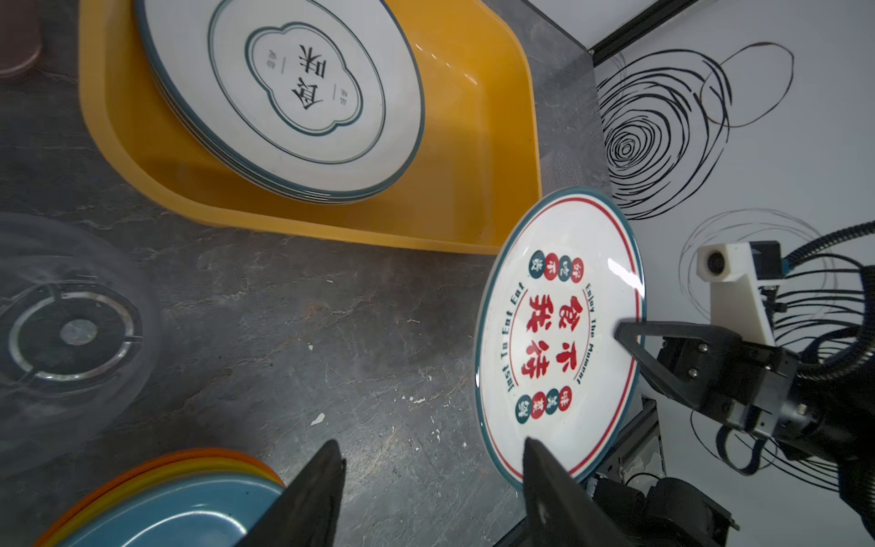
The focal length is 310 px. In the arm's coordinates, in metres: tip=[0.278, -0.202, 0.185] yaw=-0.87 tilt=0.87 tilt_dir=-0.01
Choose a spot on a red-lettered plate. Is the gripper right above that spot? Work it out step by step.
Red-lettered plate: at (559, 340)
Going straight down, the gripper lands at: (286, 381)
Offset right in the picture ≈ 0.155 m
Offset up in the picture ≈ 0.027 m
Picture right, in the arm's axes = (cos(yaw), sin(yaw)) = (cos(-0.87), sin(-0.87)) = (0.645, -0.764)
Picture up, in the arm's axes = (-sin(yaw), cos(yaw)) = (0.764, 0.645)
Move = offset right · picture right + offset up · picture up = 0.155 · (0.645, -0.764) + 0.027 · (0.764, 0.645) = (0.121, -0.101) m
Goal = tip + move = (0.278, -0.202) + (0.121, -0.101) = (0.399, -0.303) m
Length of the move = √(0.121² + (-0.101)²) = 0.158 m
Lined up (within 0.02 m)? 0.158 ≥ 0.02, so no
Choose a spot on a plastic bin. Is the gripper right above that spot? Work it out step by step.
Plastic bin: at (472, 119)
Going straight down, the gripper lands at: (286, 381)
Offset right in the picture ≈ 0.200 m
Offset up in the picture ≈ 0.283 m
Picture right, in the arm's axes = (cos(yaw), sin(yaw)) = (cos(-0.87), sin(-0.87)) = (0.645, -0.764)
Picture up, in the arm's axes = (-sin(yaw), cos(yaw)) = (0.764, 0.645)
Move = offset right · picture right + offset up · picture up = 0.200 · (0.645, -0.764) + 0.283 · (0.764, 0.645) = (0.345, 0.030) m
Goal = tip + move = (0.278, -0.202) + (0.345, 0.030) = (0.623, -0.172) m
Length of the move = √(0.345² + 0.030²) = 0.346 m
Lined up (within 0.02 m)? 0.346 ≥ 0.02, so no
